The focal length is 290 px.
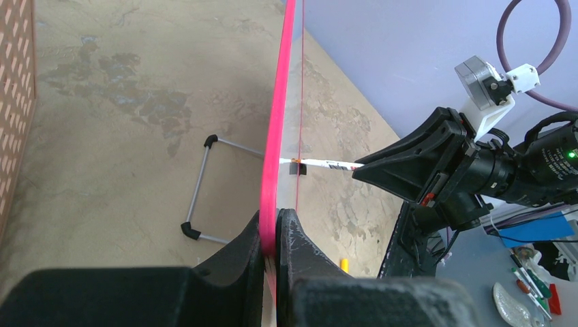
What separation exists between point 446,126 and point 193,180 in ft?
1.005

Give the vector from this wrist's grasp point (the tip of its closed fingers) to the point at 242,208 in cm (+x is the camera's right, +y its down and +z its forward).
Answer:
(-6.3, 3.4, 25.9)

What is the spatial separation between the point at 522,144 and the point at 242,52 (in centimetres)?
48.3

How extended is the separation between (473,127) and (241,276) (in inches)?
12.27

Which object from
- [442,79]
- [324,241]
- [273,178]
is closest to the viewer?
[273,178]

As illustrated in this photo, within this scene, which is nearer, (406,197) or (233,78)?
(406,197)

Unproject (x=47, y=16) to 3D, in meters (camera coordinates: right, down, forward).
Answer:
(-0.313, -0.192, 0.369)

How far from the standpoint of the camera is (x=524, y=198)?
31.6 centimetres

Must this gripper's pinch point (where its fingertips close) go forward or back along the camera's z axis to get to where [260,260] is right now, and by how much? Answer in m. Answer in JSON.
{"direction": "back", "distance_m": 0.065}

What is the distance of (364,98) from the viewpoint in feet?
2.668

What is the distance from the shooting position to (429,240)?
64.4cm

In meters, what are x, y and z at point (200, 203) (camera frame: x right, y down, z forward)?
(-0.119, 0.047, 0.374)

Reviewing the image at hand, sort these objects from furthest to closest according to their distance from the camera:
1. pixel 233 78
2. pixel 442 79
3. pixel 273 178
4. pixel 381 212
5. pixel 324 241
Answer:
pixel 442 79 → pixel 381 212 → pixel 233 78 → pixel 324 241 → pixel 273 178

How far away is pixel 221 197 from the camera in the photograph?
1.301ft

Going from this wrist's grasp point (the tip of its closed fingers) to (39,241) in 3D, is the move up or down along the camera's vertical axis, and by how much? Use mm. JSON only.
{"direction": "down", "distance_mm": 43}

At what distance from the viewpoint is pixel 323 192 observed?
53.0 cm

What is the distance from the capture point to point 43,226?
26.9 cm

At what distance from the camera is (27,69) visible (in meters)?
0.251

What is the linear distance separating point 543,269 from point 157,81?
114.8cm

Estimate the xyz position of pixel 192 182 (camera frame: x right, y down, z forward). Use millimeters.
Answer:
(-131, 21, 381)

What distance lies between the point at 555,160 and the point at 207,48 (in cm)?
51.3

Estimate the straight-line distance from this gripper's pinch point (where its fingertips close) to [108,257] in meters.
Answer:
0.234

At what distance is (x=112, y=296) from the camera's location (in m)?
0.034

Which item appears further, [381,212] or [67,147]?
[381,212]

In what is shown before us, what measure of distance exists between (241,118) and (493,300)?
2.343ft

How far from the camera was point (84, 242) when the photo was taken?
0.282 metres

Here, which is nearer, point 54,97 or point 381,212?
point 54,97
